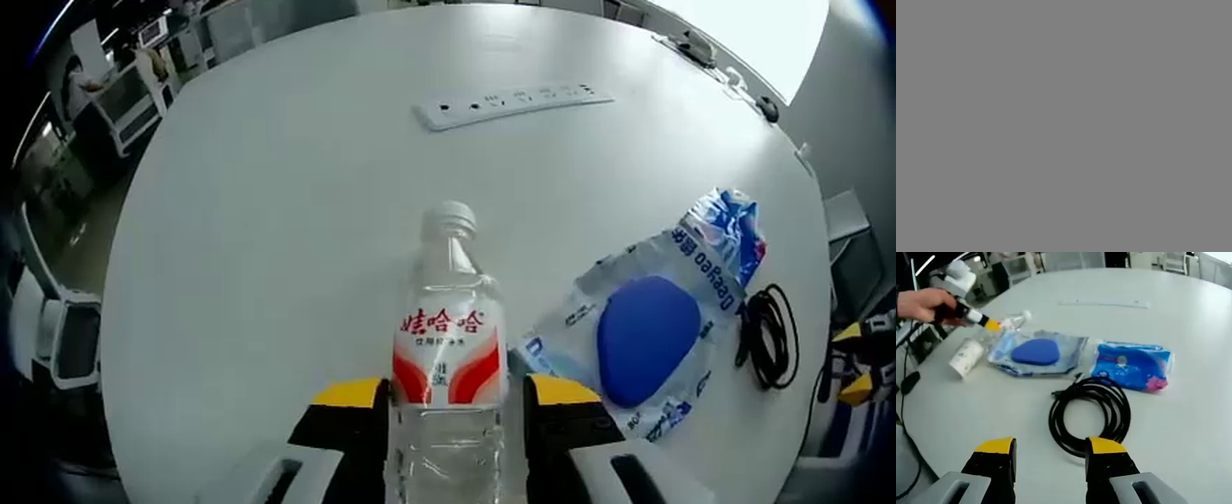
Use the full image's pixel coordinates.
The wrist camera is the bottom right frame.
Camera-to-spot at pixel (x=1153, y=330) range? I'd estimate 32.3 cm.
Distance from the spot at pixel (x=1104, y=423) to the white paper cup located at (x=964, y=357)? Looks like 30.2 cm.
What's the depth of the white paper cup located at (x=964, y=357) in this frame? Roughly 29.9 cm from the viewpoint.
